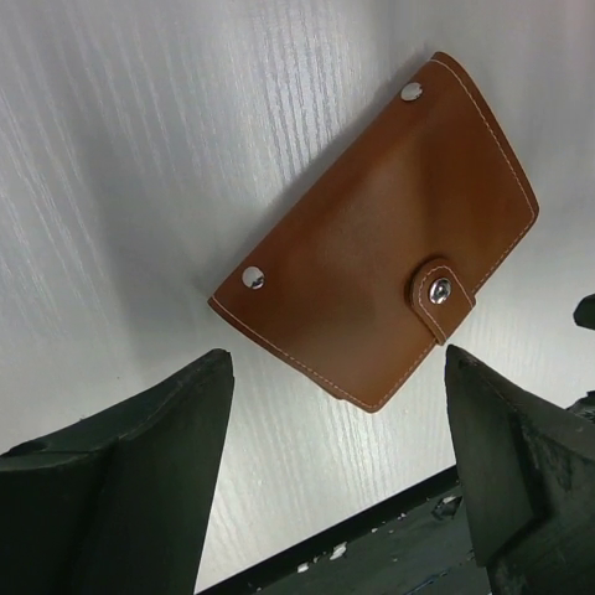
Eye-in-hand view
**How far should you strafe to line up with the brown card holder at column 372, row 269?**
right by 1.1 centimeters

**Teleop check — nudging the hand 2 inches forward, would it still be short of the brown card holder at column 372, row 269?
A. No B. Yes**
A. No

